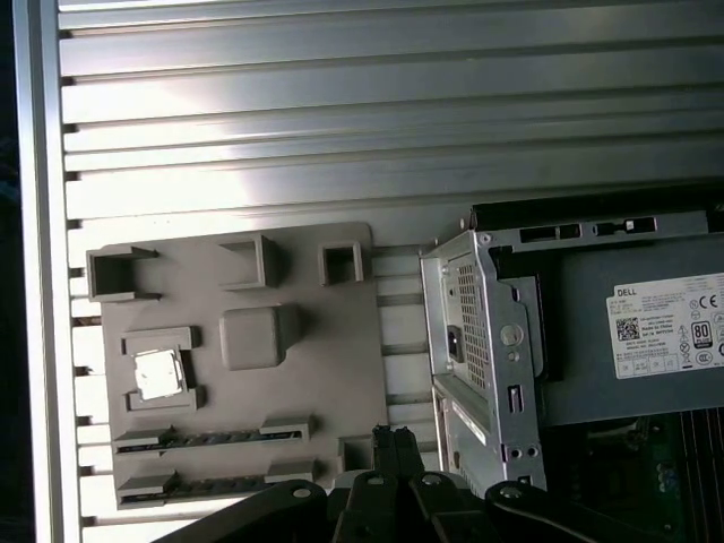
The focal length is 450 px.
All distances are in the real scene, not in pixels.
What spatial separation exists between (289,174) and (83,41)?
207 millimetres

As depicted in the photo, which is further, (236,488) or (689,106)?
(689,106)

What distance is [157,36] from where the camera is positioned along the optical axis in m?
0.369

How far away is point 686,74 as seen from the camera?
36.7 centimetres

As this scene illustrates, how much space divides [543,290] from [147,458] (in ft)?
1.052

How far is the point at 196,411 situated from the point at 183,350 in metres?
0.049

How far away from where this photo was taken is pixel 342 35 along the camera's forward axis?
14.51 inches

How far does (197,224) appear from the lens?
0.363 m

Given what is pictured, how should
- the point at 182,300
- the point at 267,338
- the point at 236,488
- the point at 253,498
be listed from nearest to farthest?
the point at 253,498
the point at 267,338
the point at 236,488
the point at 182,300

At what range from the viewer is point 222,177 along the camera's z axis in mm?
365

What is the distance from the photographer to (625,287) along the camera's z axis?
20.4cm

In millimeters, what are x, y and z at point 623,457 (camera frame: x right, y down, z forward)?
(202, 135, 338)

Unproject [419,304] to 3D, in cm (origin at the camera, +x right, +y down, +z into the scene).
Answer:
(4.8, 2.0, 36.1)

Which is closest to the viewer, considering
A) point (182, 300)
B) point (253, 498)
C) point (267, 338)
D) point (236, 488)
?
point (253, 498)

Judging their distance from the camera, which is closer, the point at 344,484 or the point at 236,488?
the point at 344,484

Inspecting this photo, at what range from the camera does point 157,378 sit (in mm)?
340

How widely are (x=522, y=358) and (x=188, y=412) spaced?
270 millimetres

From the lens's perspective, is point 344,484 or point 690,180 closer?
point 344,484

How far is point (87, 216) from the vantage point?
364 millimetres

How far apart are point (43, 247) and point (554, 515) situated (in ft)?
1.346

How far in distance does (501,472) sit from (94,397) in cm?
32.2

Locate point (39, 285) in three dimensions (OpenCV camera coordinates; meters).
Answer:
(-0.260, 0.004, 0.359)

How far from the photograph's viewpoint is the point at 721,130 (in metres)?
0.365
